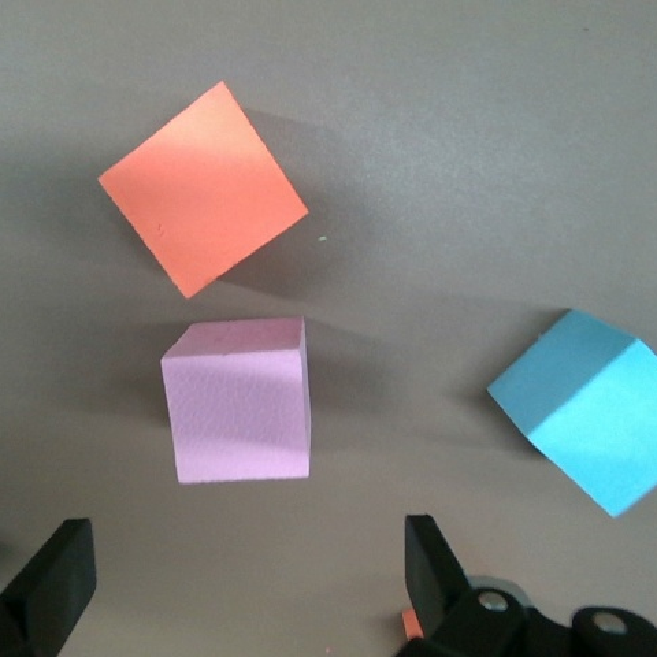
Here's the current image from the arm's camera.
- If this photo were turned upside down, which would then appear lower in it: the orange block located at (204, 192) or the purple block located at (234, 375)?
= the orange block
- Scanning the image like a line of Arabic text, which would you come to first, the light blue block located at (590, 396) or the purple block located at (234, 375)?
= the light blue block
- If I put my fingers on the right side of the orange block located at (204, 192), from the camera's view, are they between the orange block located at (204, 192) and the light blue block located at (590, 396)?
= yes
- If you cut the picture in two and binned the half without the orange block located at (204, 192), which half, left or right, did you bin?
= right
